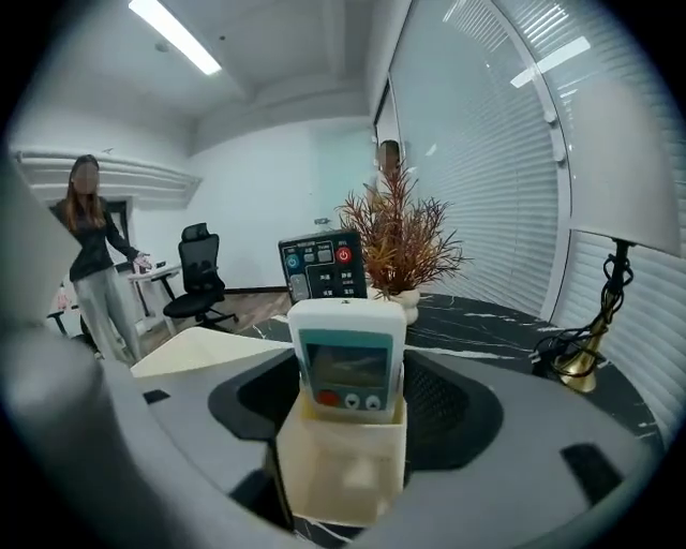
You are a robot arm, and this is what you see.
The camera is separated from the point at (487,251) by 0.47 meters.
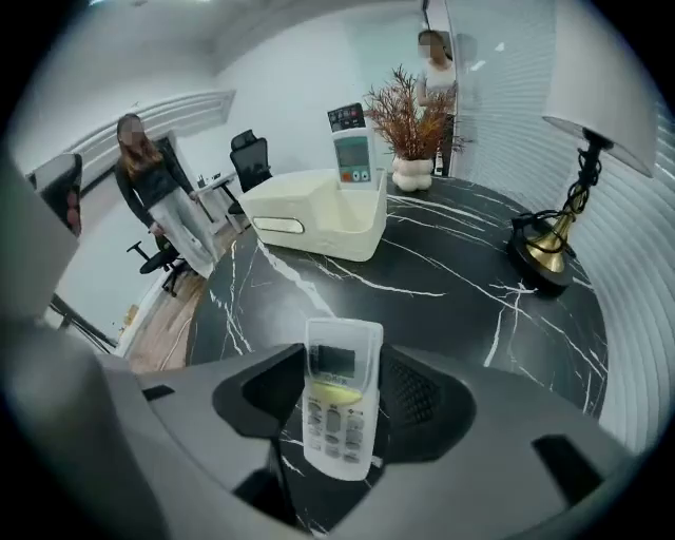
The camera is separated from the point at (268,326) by 0.19 meters.
